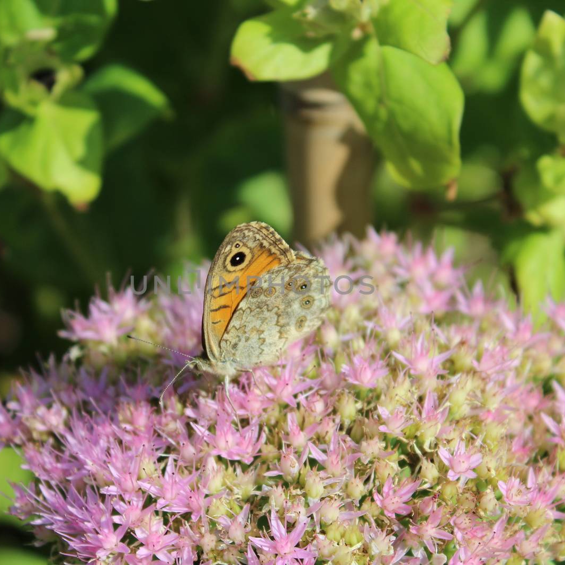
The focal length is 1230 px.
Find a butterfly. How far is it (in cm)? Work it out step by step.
Position in the image: (258, 302)
Edges: (160, 402), (290, 247)
Size in the image = √((290 − 160)² + (402 − 247)²) = 202 px
True size ≈ 3.4 cm
Distance = focal length × true size / size in the image = 1230 × 3.4 / 202 = 20.7 cm
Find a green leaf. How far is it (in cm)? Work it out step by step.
Position in the image: (405, 111)
Edges: (360, 42), (453, 179)
Size in the image = √((453 − 360)² + (179 − 42)²) = 166 px
True size ≈ 2.7 cm
Distance = focal length × true size / size in the image = 1230 × 2.7 / 166 = 20.0 cm
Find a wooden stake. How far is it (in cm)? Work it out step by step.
Position in the image: (325, 160)
Edges: (315, 77), (337, 231)
Size in the image = √((337 − 315)² + (231 − 77)²) = 156 px
True size ≈ 2.9 cm
Distance = focal length × true size / size in the image = 1230 × 2.9 / 156 = 22.9 cm
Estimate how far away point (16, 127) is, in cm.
22.1
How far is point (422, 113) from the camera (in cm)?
19.9
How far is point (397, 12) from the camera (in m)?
0.20
